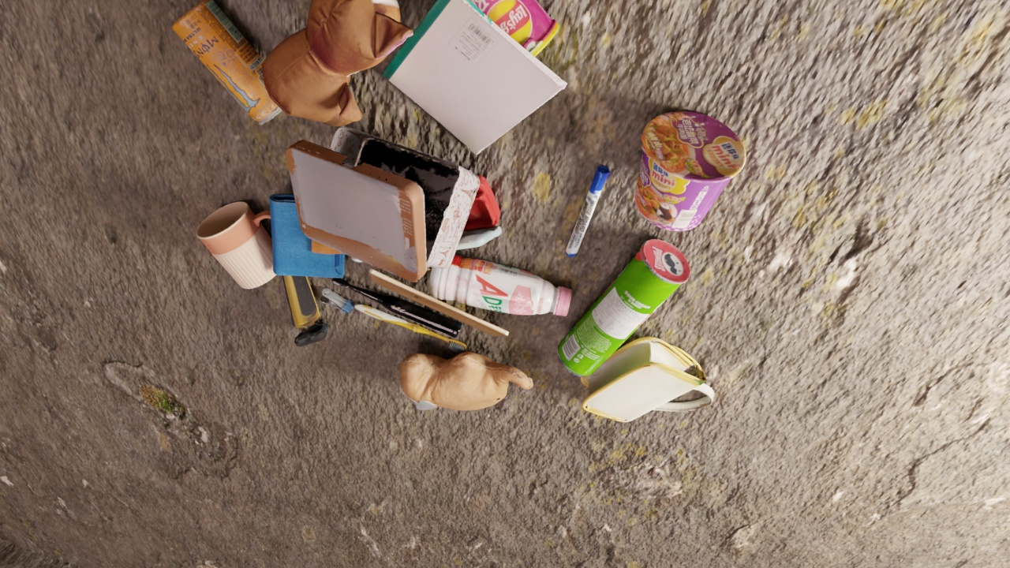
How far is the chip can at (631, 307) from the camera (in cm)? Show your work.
Opposite edges: (562, 363), (677, 248)
Real span parallel to the image plane: about 22.3 cm
Apparent span = sqrt((677 - 562)^2 + (363 - 248)^2) = 163 px
Focal length: about 720 px
Depth = focal length * real span / apparent span = 720 * 22.3 / 163 = 98.5 cm
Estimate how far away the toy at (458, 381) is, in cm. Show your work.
Opposite edges: (400, 381), (533, 381)
Real span parallel to the image plane: about 21.3 cm
Apparent span = 533 - 400 = 133 px
Depth = focal length * real span / apparent span = 720 * 21.3 / 133 = 115.3 cm
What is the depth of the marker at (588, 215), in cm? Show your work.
Opposite edges: (605, 165), (568, 257)
Real span parallel to the image plane: about 12.5 cm
Apparent span = sqrt((605 - 568)^2 + (257 - 165)^2) = 99 px
Depth = focal length * real span / apparent span = 720 * 12.5 / 99 = 90.9 cm
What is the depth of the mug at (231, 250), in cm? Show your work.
Opposite edges: (241, 201), (241, 288)
Real span parallel to the image plane: about 12.9 cm
Apparent span = 288 - 201 = 87 px
Depth = focal length * real span / apparent span = 720 * 12.9 / 87 = 106.8 cm
